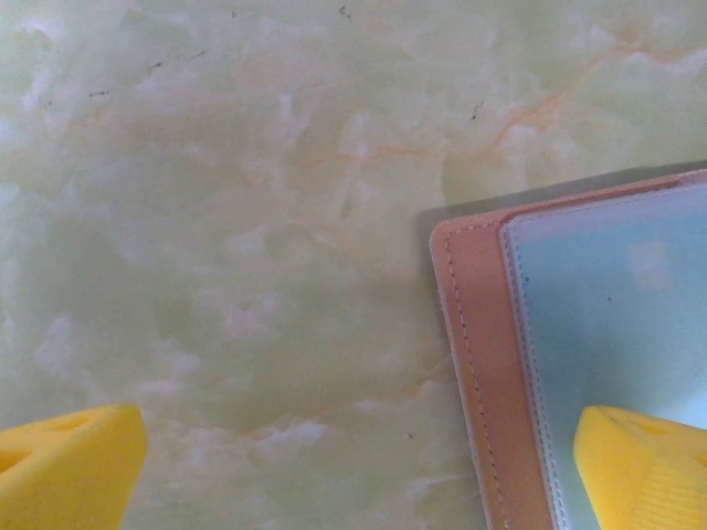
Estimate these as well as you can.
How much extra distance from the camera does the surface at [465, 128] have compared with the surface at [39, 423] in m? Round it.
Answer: 0.03
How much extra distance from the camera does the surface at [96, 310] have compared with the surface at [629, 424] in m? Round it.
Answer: 0.03
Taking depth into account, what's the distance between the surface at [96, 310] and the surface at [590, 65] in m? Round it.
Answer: 0.14
